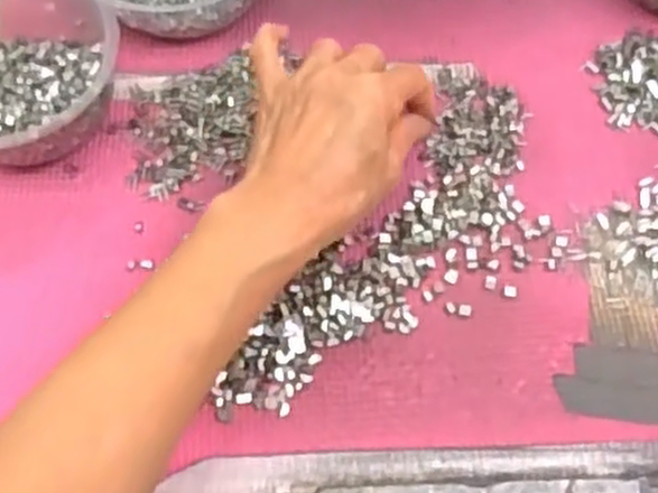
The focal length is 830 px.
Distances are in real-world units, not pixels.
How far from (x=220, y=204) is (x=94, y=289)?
0.333 feet

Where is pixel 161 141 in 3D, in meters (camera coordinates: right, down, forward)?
(-0.093, -0.060, 0.473)

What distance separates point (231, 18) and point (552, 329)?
0.834ft

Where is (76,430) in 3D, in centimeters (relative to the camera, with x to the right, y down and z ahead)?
(-9.0, 6.5, 32.0)

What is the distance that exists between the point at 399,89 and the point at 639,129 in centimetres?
15.7

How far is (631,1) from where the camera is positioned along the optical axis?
1.630 feet

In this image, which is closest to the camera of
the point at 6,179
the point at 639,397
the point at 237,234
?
the point at 237,234

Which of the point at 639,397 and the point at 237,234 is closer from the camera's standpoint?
the point at 237,234

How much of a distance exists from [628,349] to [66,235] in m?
0.298

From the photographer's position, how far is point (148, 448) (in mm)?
340

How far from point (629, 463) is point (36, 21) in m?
0.407

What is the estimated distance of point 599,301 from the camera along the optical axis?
43.0 cm

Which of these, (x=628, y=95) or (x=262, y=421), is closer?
(x=262, y=421)

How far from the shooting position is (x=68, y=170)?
473 mm

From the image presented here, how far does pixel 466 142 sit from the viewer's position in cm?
46.5

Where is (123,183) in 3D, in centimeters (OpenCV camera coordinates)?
(-11.1, -3.6, 46.7)

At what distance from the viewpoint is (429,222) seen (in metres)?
0.446

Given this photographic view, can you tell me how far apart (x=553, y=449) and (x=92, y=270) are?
0.248 m

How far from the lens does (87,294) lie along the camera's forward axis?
44.3cm

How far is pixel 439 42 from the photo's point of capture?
1.629 feet

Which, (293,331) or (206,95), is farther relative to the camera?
(206,95)

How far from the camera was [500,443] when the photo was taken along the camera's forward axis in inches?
15.91

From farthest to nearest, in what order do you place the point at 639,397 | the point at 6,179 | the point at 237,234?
the point at 6,179, the point at 639,397, the point at 237,234
